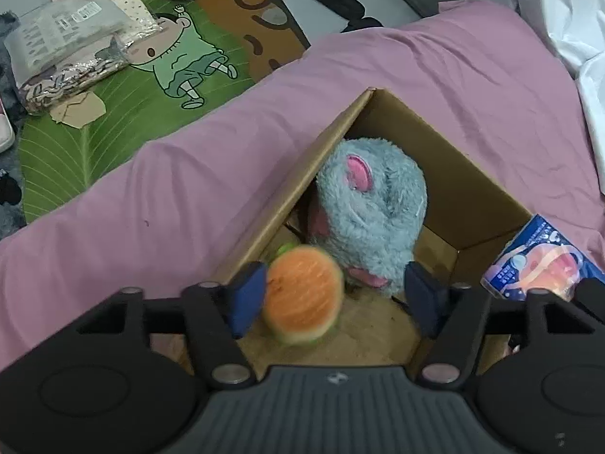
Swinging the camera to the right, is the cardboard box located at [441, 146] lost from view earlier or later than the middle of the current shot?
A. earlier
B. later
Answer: B
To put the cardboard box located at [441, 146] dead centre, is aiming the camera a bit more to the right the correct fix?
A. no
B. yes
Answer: B
